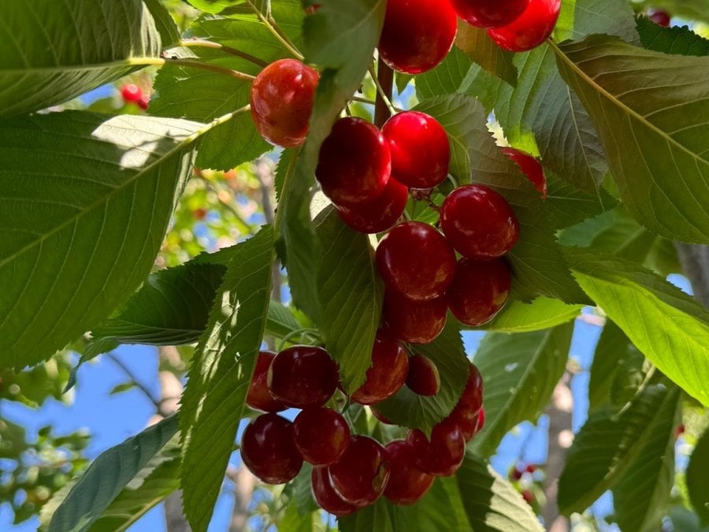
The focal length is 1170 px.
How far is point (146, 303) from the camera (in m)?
0.40
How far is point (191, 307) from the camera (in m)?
0.41
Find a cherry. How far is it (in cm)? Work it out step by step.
Location: (354, 163)
Opposite edges: (349, 206), (358, 117)
Size in pixels = √((358 − 349)² + (206 − 117)²) = 89 px
Real size ≈ 2.3 cm
Distance from the camera = focal length × real size / size in pixels = 1170 × 2.3 / 89 = 30.2 cm
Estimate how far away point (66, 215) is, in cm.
33.1
